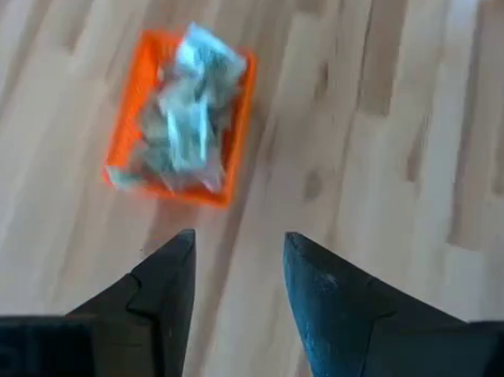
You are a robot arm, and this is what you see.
To aim at the orange bin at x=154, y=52, where should the TCP go, across and up or down? Write numbers in words.
left seven centimetres, up seven centimetres
Along the tool's pointing axis, how far past the tip is the orange bin? Write numbers in words.
twenty-six centimetres
